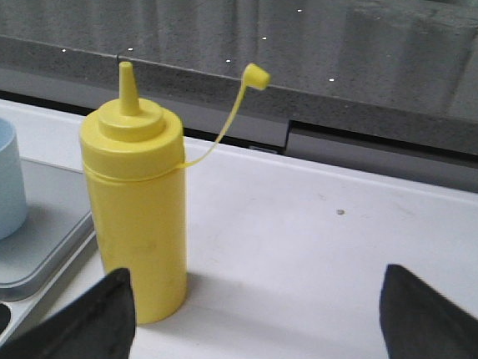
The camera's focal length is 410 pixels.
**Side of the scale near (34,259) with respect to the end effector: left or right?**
left

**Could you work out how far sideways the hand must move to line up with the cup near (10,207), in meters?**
0.196 meters to the left

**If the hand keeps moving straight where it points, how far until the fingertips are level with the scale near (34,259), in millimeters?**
about 183 millimeters

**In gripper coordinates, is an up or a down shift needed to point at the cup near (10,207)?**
down

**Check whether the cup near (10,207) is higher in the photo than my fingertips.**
yes

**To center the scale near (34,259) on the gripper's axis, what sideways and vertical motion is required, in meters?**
0.178 meters to the left, 0.097 meters down

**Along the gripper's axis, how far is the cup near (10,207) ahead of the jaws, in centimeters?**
about 19.6 centimeters

